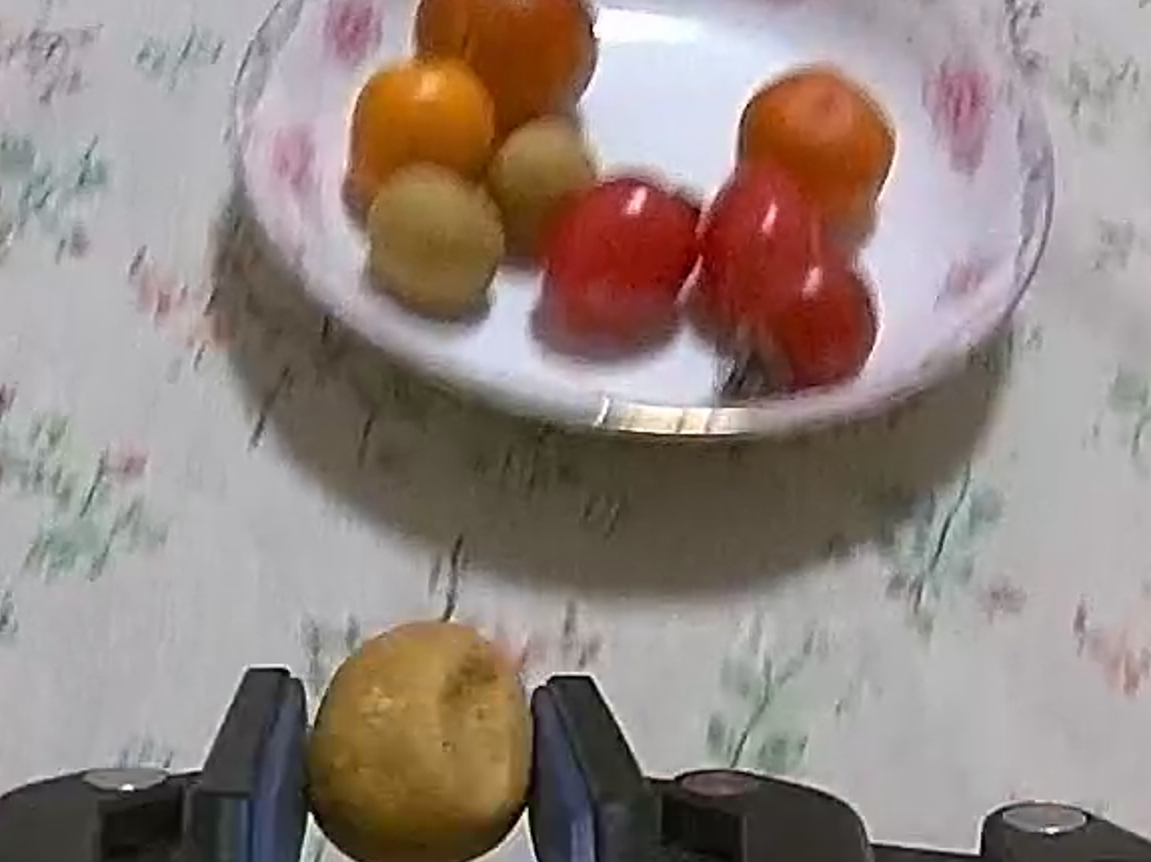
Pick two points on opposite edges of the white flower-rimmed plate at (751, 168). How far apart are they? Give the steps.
True span ~ 17.8 cm
Opposite edges: (233, 114), (1051, 200)
Span in the image = sqrt((1051 - 233)**2 + (200 - 114)**2) = 823 px
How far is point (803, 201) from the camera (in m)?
0.301
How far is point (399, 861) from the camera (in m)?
0.134
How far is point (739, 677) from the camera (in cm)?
26.6
